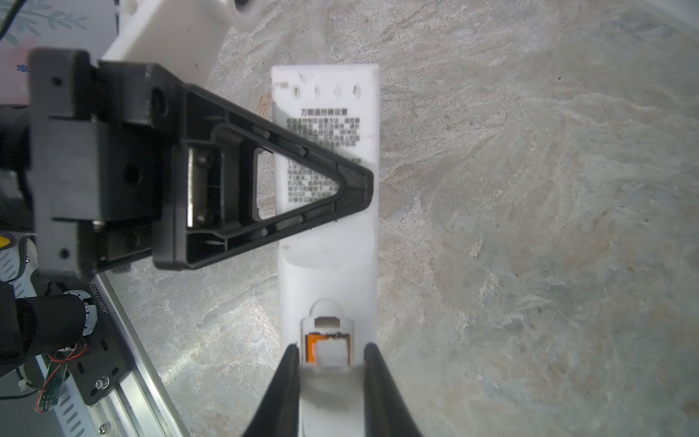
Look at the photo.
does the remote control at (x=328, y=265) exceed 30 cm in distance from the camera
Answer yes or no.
No.
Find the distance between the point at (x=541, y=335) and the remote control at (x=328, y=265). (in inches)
10.5 in.
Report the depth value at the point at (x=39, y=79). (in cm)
6.8 cm.
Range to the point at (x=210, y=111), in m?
0.094 m.
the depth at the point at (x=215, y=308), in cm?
30.6 cm.
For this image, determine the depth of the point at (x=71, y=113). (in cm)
6.8 cm.
